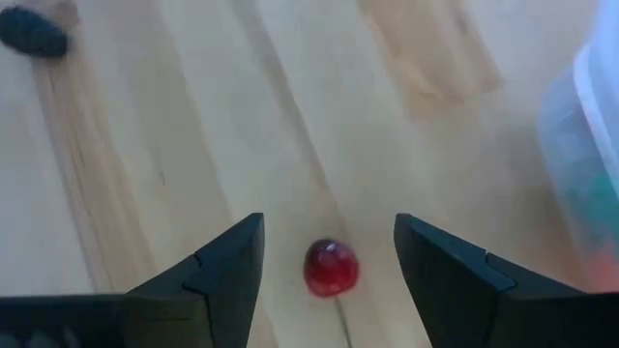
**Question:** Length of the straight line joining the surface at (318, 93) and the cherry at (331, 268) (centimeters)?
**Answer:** 7.7 cm

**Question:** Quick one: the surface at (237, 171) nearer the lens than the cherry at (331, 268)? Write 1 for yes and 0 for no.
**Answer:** 0

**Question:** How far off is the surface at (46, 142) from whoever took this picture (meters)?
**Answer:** 0.157 m

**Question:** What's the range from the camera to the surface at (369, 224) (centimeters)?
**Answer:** 13.6 cm

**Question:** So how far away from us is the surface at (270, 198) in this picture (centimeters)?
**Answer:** 14.2 cm

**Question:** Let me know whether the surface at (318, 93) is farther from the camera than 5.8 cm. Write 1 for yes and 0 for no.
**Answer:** 1

